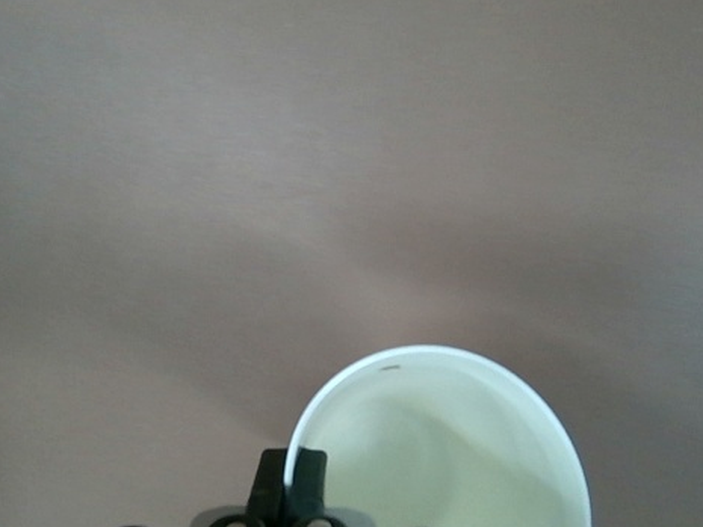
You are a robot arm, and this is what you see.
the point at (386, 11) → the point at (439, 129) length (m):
0.05
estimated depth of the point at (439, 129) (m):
0.25
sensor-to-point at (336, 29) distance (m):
0.25
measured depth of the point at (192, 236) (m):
0.27
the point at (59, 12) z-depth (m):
0.26
